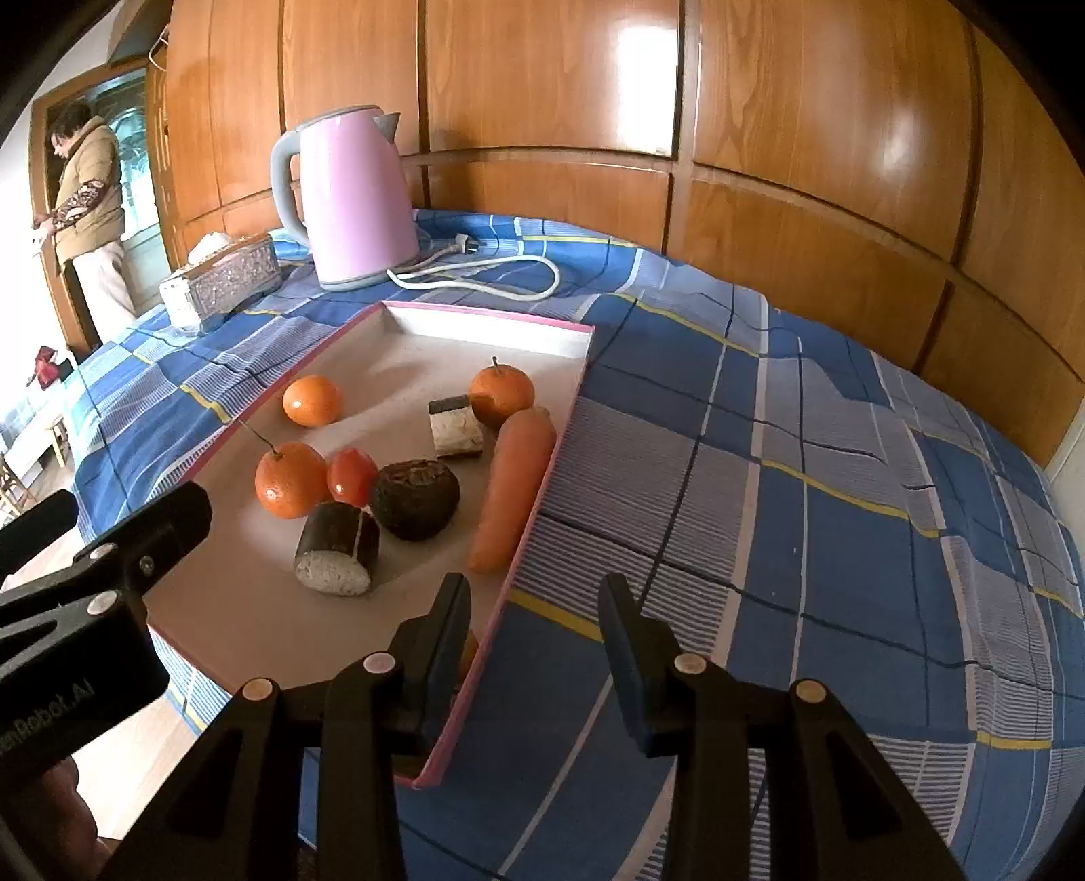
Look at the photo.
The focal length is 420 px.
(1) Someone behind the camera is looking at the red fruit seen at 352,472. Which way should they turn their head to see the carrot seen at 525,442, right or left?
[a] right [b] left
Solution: [a] right
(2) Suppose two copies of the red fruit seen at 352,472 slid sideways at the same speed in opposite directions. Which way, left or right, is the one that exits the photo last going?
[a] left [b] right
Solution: [b] right
